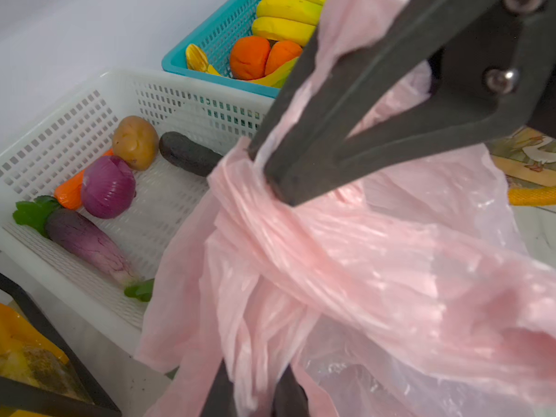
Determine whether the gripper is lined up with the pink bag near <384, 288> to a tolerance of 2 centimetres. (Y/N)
N
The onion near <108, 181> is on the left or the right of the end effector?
Easy: left.
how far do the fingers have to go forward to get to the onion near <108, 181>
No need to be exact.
Something like 0.28 metres.
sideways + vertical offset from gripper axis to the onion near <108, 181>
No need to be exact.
It's 0.17 metres to the left and 0.07 metres down.
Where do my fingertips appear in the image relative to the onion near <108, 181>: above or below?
In the image, the fingertips are below the onion near <108, 181>.
